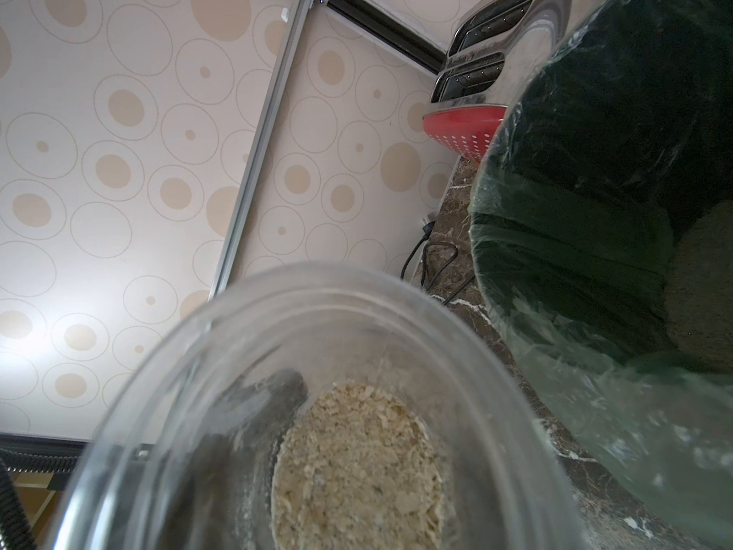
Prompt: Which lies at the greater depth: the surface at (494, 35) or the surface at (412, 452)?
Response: The surface at (494, 35)

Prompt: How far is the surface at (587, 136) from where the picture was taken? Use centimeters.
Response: Approx. 24.3cm

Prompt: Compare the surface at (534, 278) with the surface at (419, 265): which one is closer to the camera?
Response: The surface at (534, 278)

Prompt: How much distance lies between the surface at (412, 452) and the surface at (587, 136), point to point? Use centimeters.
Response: Approx. 24.2cm

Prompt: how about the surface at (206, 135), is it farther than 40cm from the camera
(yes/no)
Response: Yes

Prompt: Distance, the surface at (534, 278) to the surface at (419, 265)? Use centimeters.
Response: Approx. 49.8cm

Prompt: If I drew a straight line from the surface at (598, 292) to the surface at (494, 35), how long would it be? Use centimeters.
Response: Approx. 29.9cm

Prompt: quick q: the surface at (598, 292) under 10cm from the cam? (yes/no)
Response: No

